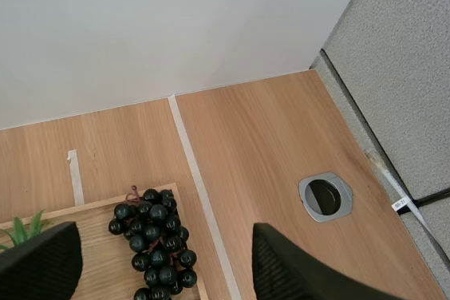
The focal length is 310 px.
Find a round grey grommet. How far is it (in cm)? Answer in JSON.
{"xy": [325, 195], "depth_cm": 46.4}
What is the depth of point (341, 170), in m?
0.485
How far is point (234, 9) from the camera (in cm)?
38.4
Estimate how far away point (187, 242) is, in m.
0.413
